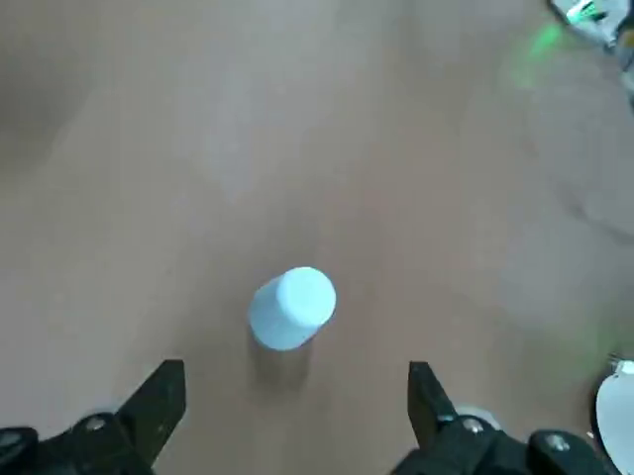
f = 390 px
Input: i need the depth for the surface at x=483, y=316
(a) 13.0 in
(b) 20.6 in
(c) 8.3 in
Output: (b)
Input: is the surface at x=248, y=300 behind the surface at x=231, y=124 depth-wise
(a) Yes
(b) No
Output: (b)
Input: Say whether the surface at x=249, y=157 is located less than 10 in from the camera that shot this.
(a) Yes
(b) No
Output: (b)
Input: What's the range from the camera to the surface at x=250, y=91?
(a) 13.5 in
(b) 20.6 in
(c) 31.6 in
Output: (b)
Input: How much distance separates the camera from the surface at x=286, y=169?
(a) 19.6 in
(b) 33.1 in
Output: (a)
